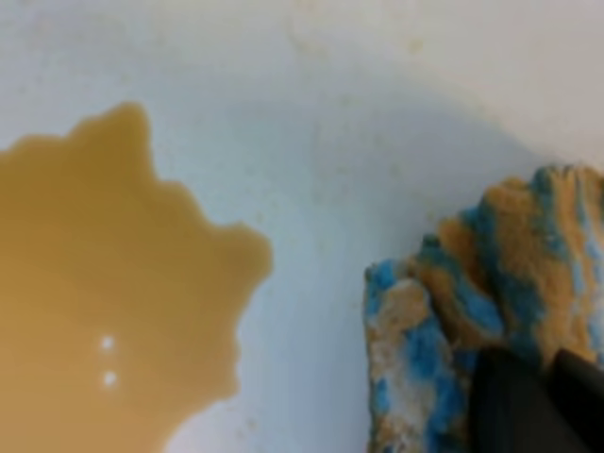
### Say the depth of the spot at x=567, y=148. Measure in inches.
6.6 in

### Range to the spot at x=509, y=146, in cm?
16.9 cm

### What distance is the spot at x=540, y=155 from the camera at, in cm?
16.8 cm

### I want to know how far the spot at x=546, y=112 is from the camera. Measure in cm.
16.9 cm

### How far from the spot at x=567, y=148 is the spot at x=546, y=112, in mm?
12 mm

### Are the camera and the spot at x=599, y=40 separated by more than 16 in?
no

